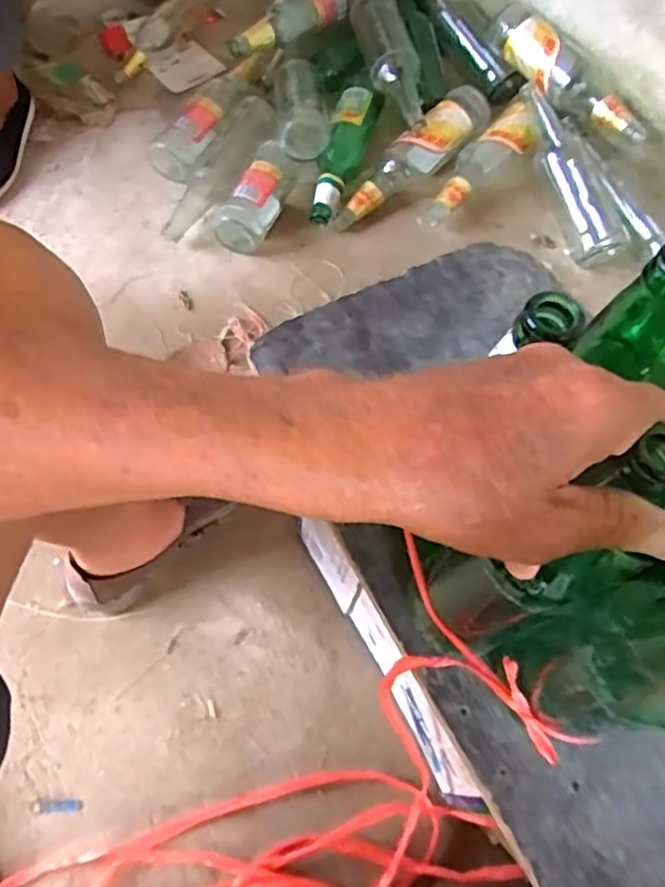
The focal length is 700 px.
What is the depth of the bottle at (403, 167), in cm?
96.7
